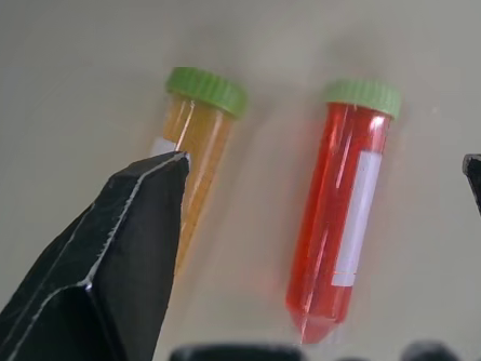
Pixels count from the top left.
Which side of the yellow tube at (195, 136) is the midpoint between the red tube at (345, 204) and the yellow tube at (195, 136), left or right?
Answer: Right.
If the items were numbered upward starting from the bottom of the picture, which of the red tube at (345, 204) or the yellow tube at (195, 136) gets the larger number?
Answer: The yellow tube.
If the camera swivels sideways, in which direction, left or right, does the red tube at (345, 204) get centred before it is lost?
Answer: Right.
